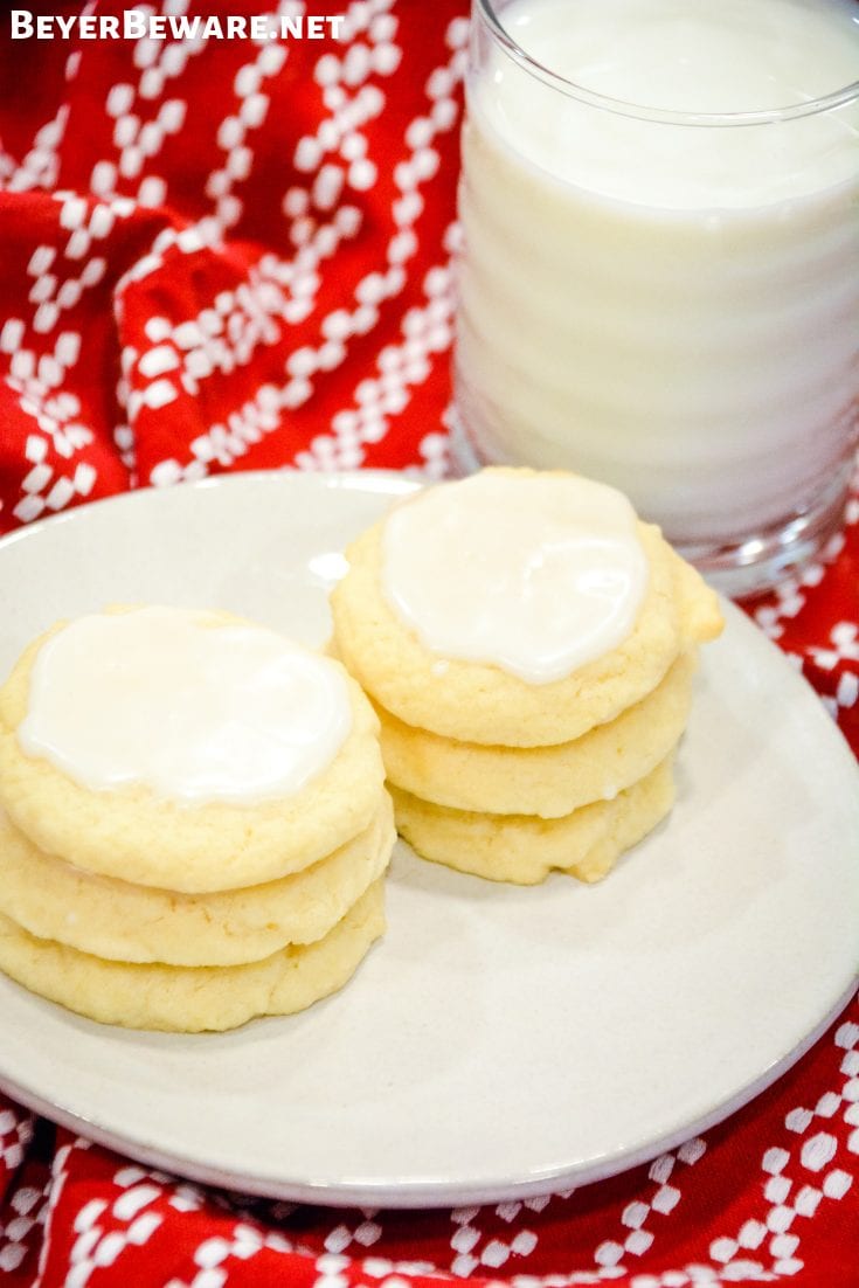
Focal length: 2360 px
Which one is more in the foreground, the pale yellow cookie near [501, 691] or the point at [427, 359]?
the pale yellow cookie near [501, 691]

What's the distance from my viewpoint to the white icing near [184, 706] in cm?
37.9 cm

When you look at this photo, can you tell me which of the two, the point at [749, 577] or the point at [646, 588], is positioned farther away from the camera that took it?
the point at [749, 577]

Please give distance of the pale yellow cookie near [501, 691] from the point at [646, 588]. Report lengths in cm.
3.4 cm

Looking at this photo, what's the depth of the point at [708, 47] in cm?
44.9 cm

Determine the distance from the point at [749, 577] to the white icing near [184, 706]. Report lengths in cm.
15.0 cm

